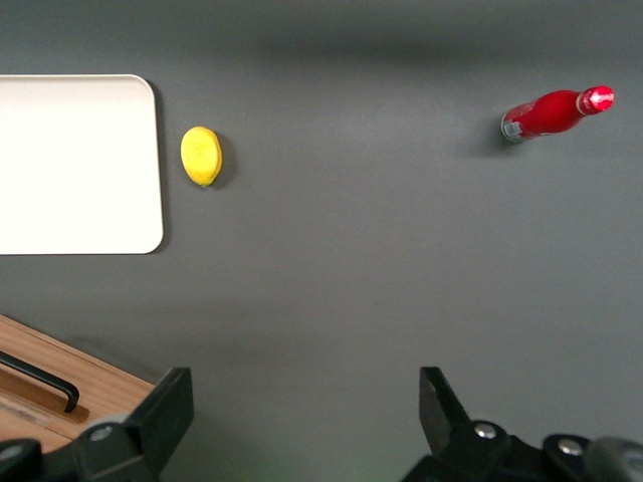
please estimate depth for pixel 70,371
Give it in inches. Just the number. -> 23.2
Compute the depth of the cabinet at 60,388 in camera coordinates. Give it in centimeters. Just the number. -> 51.2
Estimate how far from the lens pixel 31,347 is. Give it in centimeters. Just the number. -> 59.7
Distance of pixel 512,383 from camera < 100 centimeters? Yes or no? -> Yes.
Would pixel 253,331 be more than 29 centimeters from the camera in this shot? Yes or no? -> Yes.
